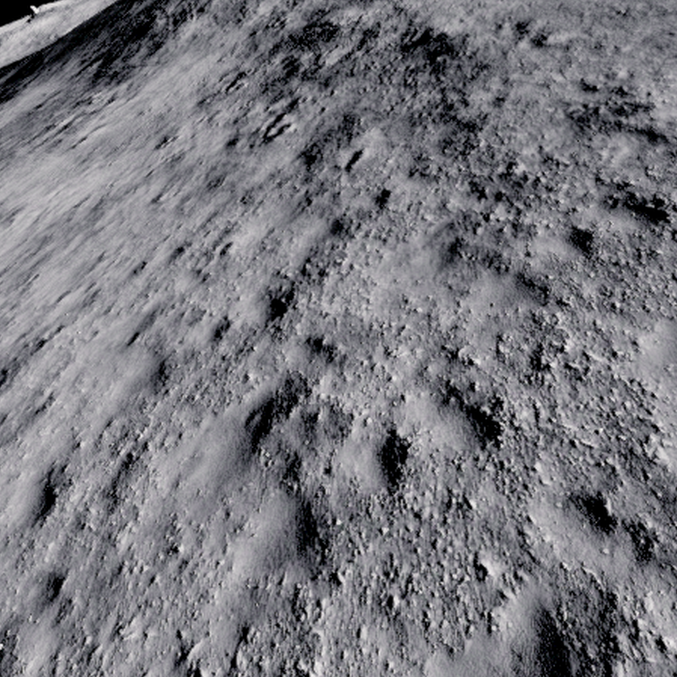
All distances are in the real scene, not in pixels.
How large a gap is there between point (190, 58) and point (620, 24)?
24.9 metres

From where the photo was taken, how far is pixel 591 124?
28.3 ft

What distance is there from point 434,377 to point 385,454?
114cm

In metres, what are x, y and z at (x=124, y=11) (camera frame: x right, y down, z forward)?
(-23.20, -35.67, 50.83)

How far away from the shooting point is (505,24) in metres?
14.1

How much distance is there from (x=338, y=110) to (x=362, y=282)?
8.69 meters

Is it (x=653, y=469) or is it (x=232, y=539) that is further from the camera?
(x=232, y=539)

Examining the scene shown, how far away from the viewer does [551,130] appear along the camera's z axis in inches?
354

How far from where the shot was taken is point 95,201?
16.0 meters

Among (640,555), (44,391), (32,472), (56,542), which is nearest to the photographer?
(640,555)

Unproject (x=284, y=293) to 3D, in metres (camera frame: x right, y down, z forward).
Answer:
(-0.92, -0.81, 8.38)

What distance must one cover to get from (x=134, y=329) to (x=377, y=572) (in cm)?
667

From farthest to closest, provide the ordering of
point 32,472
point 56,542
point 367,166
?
point 367,166 > point 32,472 > point 56,542

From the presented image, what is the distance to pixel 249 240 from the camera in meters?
10.2

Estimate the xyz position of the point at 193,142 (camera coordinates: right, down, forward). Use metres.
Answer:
(-5.11, -7.01, 16.89)

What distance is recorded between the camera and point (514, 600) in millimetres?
4081

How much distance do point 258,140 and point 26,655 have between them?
13070 millimetres

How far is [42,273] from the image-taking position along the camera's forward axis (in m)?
13.0

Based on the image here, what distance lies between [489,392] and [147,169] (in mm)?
15292

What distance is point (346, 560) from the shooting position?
4847mm

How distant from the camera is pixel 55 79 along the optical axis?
42988 millimetres

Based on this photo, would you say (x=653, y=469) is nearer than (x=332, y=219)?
Yes

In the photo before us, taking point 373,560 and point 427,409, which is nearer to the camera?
point 373,560
